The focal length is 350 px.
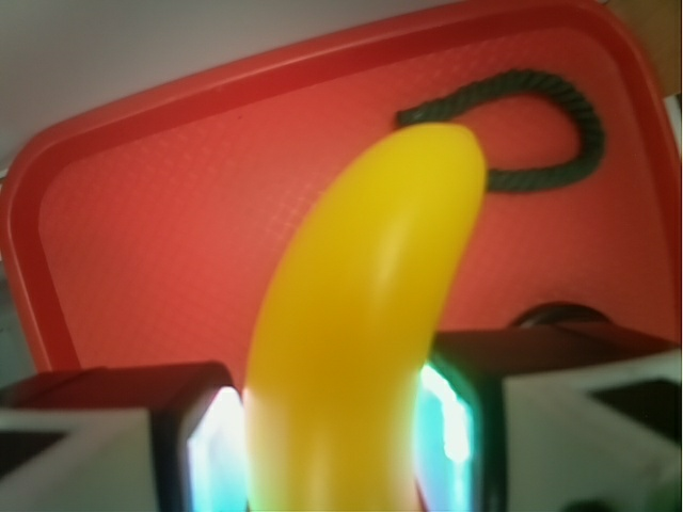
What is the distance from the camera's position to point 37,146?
18.9cm

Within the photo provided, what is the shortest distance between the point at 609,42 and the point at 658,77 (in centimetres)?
3.8

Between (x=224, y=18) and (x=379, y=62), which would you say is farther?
(x=379, y=62)

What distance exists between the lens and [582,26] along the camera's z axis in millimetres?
190

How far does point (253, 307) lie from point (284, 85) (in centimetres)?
12.6

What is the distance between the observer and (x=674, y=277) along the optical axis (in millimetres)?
202

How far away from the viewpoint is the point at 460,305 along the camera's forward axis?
0.204 metres

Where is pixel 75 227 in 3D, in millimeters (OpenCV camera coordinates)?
(-148, -20, 202)

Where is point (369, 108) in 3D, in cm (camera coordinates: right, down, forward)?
(2.6, -8.6, 19.7)

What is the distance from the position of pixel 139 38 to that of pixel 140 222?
9.6 centimetres

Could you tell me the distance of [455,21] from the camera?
180mm

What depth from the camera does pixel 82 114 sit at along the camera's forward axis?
18.8 cm

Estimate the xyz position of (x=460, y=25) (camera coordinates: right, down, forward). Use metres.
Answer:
(0.074, -0.128, 0.182)

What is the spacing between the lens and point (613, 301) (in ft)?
0.669

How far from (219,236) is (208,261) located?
1.6cm

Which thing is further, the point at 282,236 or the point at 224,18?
the point at 282,236

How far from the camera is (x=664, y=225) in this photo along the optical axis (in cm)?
20.0

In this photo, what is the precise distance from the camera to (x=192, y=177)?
0.199 meters

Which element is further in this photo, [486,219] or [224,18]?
[486,219]

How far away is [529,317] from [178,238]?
0.207 m

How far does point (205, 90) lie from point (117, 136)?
0.058 metres
